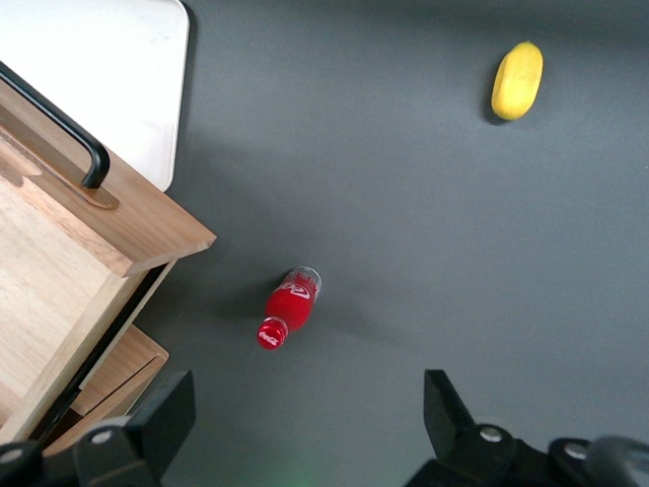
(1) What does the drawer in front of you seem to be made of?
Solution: Light-coloured wood
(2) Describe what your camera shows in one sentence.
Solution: A small red bottle and a yellow, rounded oblong object lie on a grey surface, with a wooden drawer unit with a black handle and a white panel on the left, and black gripper parts at the bottom edge.
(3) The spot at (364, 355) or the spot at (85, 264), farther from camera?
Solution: spot at (364, 355)
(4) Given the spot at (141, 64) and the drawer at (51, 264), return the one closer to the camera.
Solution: drawer at (51, 264)
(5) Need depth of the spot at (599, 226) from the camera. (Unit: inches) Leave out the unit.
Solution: 20.5
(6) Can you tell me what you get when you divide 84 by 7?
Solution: 84 divided by 7 is 12.
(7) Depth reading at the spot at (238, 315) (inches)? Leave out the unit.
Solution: 23.4
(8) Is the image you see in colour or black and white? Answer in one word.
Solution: Colour
